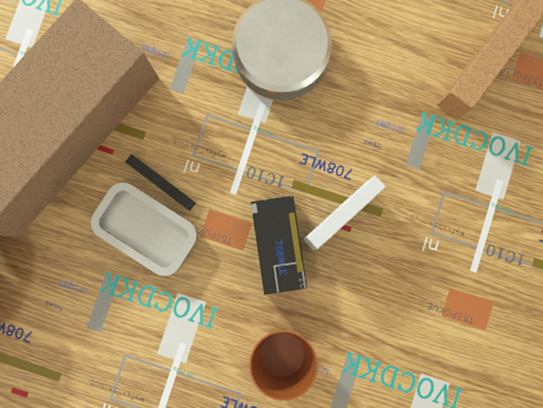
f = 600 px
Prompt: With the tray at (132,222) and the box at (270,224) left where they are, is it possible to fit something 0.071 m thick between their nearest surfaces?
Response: no

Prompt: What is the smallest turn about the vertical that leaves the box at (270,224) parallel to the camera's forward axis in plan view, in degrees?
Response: 10°

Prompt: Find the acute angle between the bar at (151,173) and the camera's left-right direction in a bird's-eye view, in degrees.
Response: 37°

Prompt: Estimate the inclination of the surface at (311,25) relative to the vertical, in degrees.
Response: 90°

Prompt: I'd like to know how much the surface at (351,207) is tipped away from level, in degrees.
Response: 0°

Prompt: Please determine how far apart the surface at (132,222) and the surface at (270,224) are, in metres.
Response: 0.121 m

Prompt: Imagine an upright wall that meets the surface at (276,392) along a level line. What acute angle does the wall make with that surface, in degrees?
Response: 7°

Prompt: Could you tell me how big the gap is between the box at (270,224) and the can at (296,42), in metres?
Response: 0.087 m

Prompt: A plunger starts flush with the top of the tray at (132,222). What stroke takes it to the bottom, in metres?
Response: 0.011 m

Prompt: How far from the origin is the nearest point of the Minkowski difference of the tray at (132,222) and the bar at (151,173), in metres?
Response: 0.008 m

